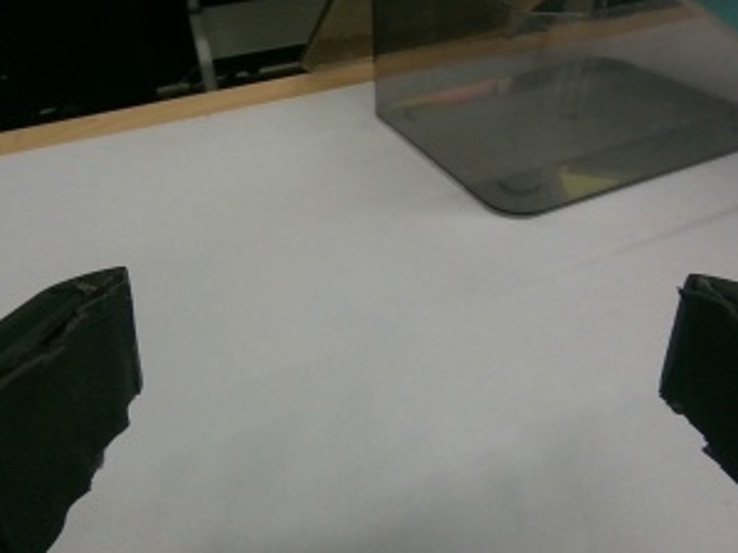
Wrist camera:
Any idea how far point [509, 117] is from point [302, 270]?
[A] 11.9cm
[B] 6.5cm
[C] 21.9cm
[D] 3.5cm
A
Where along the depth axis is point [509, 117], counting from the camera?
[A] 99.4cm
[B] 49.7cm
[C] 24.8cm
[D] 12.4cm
C
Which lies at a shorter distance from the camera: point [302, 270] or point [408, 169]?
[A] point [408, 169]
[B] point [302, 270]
B
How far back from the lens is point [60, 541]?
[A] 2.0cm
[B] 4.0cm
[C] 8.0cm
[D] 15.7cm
D
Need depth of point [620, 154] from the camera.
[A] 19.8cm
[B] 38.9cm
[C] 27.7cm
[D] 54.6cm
C
